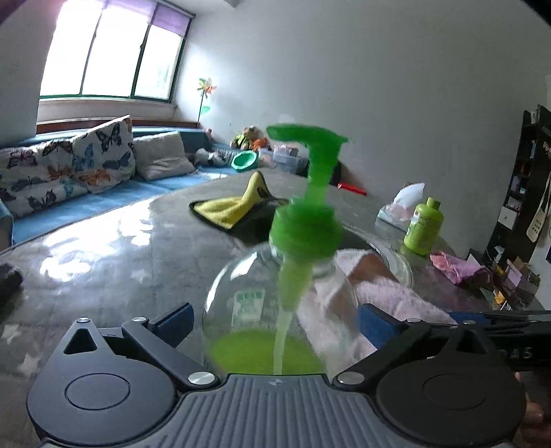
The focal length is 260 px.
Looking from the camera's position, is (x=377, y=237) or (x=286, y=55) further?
(x=286, y=55)

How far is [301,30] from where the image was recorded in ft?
6.649

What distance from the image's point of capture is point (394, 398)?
4.9cm

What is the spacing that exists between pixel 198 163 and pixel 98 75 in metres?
1.539

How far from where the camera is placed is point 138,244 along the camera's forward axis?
0.965 feet

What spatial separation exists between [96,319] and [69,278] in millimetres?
73

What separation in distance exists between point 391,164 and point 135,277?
252.3 centimetres

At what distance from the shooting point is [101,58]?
1607 millimetres

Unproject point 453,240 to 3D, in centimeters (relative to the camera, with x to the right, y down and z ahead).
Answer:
(184.7, -4.2, 226.3)

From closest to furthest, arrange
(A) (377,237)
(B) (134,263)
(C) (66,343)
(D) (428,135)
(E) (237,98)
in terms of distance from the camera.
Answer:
(C) (66,343) → (B) (134,263) → (A) (377,237) → (D) (428,135) → (E) (237,98)

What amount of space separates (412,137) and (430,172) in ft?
1.272

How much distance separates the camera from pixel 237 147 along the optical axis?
103.12 inches

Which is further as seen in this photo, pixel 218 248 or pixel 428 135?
pixel 428 135

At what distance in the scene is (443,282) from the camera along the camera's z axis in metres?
0.388

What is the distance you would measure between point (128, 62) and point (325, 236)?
3.195m

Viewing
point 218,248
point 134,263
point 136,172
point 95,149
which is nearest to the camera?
point 134,263

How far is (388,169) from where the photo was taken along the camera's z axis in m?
2.293

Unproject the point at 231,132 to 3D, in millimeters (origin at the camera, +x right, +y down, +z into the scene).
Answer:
(-531, -1259, 2683)

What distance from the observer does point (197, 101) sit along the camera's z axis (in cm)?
266.2

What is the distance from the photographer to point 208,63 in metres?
2.447

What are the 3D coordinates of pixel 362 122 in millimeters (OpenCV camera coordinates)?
(821, -1182, 2228)

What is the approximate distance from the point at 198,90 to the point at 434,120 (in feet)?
8.535

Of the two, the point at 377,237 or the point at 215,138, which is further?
the point at 215,138
